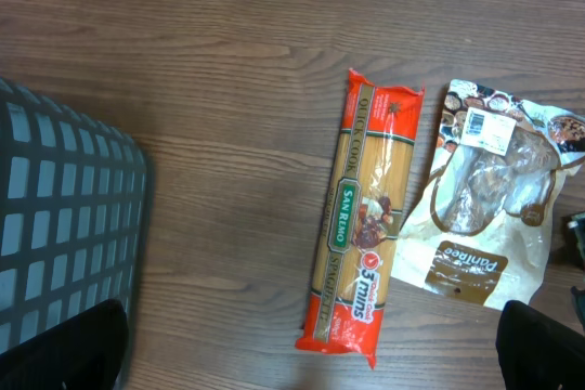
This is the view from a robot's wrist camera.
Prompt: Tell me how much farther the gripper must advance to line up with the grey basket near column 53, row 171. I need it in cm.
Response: 15.5

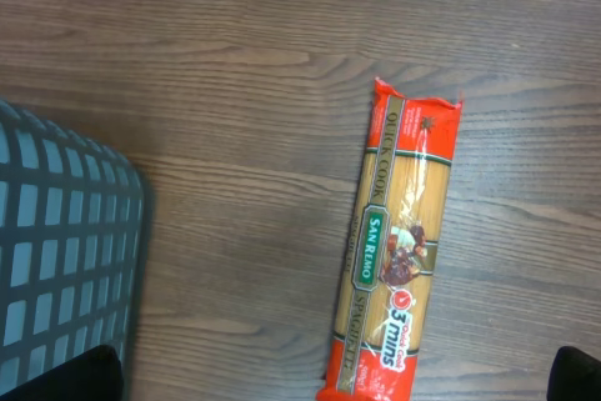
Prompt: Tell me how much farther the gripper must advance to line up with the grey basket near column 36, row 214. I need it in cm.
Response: 15.5

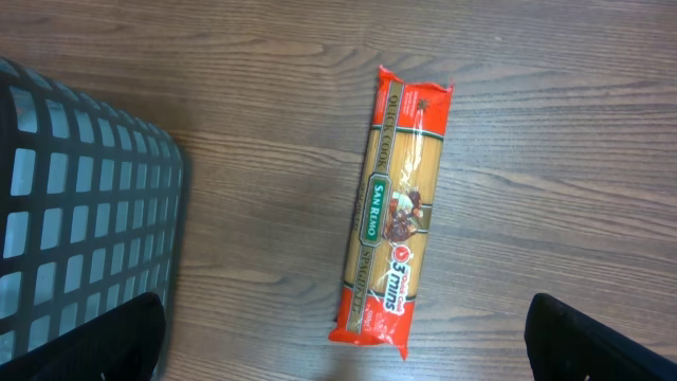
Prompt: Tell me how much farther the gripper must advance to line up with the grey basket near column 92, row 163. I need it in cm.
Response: 15.9

